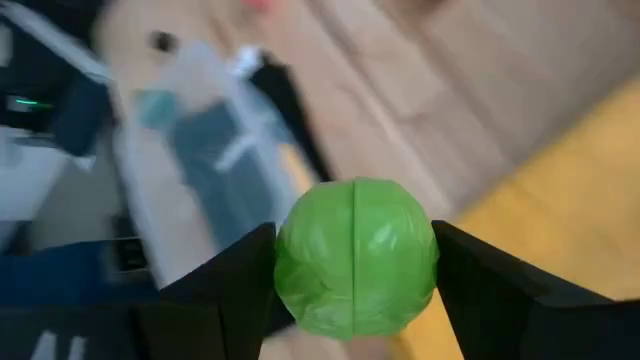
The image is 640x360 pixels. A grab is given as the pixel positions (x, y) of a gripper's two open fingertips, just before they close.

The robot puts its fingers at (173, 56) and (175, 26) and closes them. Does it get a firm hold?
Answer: No

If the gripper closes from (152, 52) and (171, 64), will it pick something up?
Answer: No

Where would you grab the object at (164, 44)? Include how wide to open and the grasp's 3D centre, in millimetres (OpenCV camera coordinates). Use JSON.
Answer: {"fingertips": [[161, 60], [172, 26]], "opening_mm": 45, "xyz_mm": [-205, -176, 412]}

